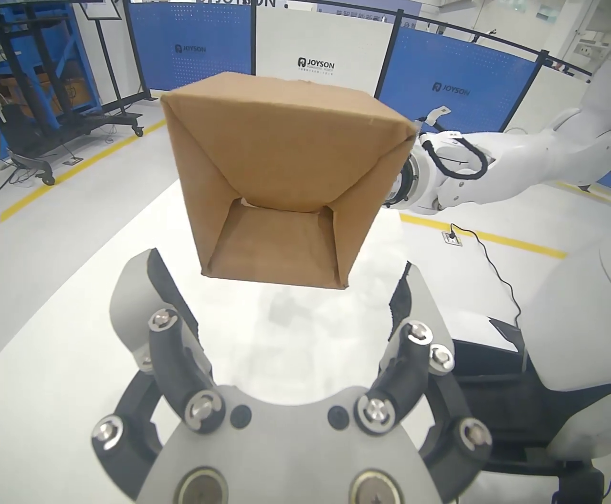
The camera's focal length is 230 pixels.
Compute the depth of pixel (x=115, y=216) in camera coordinates.
(a) 1.3 meters
(b) 8.4 meters
(c) 4.6 meters
(d) 2.5 meters
a
Next, the distance between pixel (x=115, y=216) and pixel (x=168, y=30).
(a) 2.6 meters
(b) 5.7 meters
(c) 1.2 meters
a
Which of pixel (x=152, y=317) or pixel (x=168, y=30) is the shorter distance from the camera?
(a) pixel (x=168, y=30)
(b) pixel (x=152, y=317)
b
What's the depth to pixel (x=498, y=93)?
(a) 1.5 meters
(b) 1.1 meters
(c) 3.2 meters
(d) 2.2 meters
d
